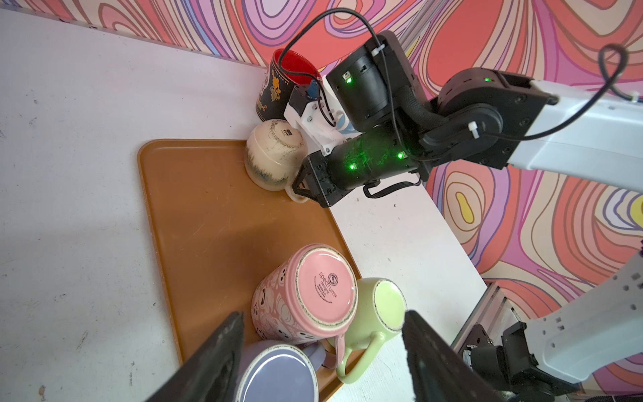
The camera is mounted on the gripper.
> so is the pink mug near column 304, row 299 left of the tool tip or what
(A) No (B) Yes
(B) Yes
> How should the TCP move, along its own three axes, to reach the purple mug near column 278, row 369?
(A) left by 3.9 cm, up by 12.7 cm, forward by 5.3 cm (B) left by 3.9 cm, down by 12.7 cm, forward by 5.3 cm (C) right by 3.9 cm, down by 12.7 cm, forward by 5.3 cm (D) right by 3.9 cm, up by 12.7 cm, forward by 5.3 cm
(B) left by 3.9 cm, down by 12.7 cm, forward by 5.3 cm
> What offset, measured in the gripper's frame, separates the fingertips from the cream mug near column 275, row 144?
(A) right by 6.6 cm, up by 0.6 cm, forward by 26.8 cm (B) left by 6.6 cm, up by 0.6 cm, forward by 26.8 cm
(B) left by 6.6 cm, up by 0.6 cm, forward by 26.8 cm
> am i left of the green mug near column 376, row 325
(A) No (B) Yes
(B) Yes
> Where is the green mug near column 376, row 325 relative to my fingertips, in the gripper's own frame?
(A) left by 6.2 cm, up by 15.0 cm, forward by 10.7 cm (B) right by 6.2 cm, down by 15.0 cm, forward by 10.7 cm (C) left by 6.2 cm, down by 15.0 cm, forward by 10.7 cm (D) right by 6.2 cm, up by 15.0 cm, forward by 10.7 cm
(B) right by 6.2 cm, down by 15.0 cm, forward by 10.7 cm
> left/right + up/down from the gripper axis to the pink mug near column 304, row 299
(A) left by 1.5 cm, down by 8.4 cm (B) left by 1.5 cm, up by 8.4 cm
(A) left by 1.5 cm, down by 8.4 cm
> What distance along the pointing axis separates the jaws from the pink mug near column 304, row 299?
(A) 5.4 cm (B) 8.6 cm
(B) 8.6 cm
